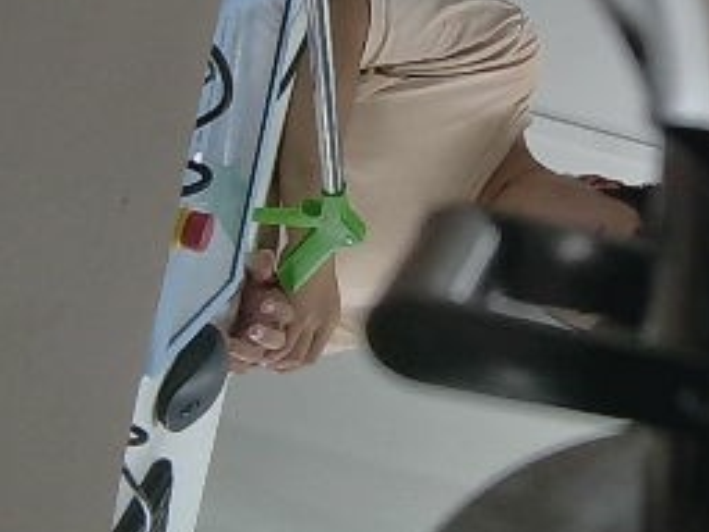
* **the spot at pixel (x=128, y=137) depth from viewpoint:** 54 centimetres
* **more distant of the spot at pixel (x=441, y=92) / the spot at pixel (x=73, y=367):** the spot at pixel (x=441, y=92)
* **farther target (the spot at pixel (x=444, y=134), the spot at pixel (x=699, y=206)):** the spot at pixel (x=444, y=134)
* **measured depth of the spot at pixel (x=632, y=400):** 17 centimetres
